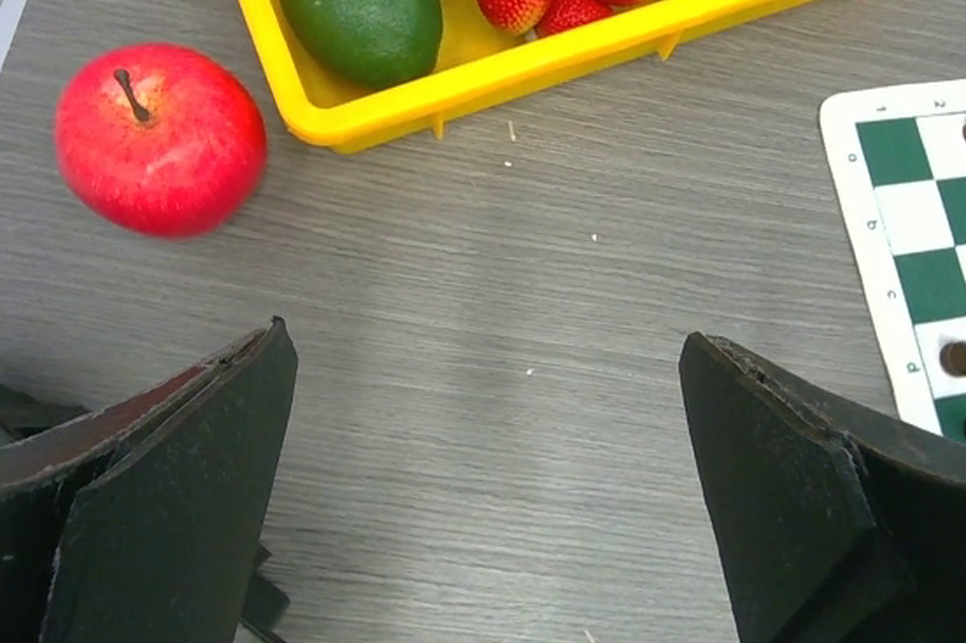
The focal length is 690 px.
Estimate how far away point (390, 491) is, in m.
0.300
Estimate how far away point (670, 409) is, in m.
0.322
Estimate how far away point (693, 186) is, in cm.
34.8
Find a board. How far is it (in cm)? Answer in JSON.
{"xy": [958, 260], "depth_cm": 35.6}
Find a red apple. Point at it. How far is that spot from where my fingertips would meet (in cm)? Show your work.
Where the fingertips would meet: pixel (491, 347), depth ≈ 14.9 cm
Red apple: pixel (160, 137), depth ≈ 25.3 cm
Forward = object depth − fingertip depth = 25.3 − 14.9 = 10.4 cm
Right of the fingertips ≈ -12.5 cm
Down from the fingertips ≈ -6.5 cm
Total distance = √(forward² + right² + down²) = √(10.4² + (-12.5)² + (-6.5)²) = 17.5 cm
